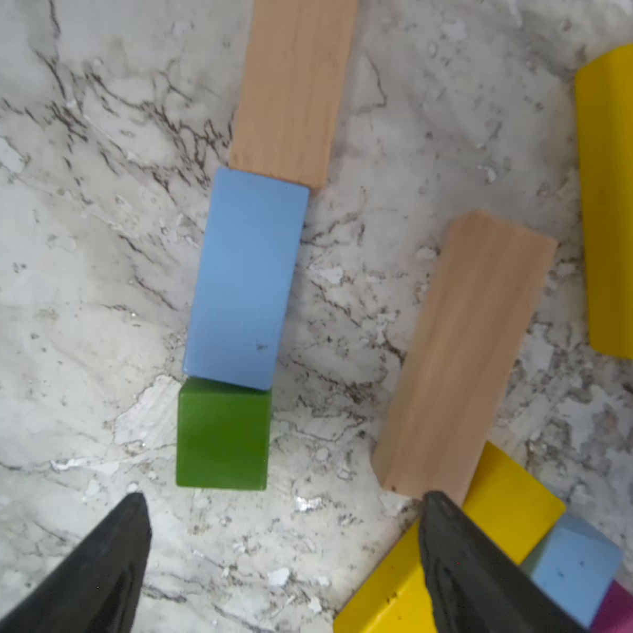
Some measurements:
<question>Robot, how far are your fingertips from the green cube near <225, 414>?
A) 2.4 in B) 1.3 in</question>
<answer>B)</answer>
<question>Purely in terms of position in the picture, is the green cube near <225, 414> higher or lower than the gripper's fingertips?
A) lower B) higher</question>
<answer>B)</answer>
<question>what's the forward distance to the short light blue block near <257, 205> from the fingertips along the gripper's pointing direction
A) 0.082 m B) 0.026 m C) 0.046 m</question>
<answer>C)</answer>
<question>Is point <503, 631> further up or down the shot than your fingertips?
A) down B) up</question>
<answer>A)</answer>
